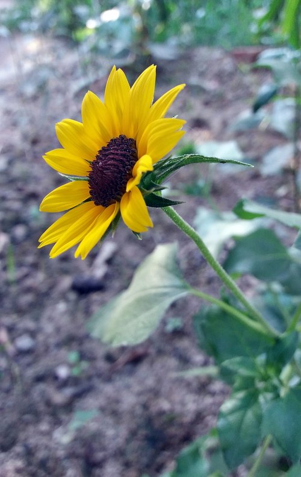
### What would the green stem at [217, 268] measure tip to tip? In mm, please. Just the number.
85

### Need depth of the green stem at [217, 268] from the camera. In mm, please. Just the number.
361

